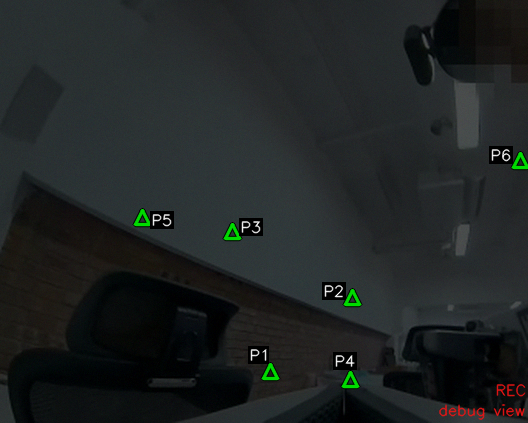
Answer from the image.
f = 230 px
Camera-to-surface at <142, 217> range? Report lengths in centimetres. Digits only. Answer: 109
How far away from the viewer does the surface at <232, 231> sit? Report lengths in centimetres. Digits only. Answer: 151
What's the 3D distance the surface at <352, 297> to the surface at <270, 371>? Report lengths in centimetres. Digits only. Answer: 168
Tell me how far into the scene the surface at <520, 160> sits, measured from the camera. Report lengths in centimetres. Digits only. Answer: 187
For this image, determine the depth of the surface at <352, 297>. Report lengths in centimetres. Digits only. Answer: 274
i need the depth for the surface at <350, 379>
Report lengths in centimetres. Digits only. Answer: 181
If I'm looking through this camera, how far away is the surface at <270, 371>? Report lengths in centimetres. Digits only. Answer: 153
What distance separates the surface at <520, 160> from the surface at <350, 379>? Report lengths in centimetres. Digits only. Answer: 350
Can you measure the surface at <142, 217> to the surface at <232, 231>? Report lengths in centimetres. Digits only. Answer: 56
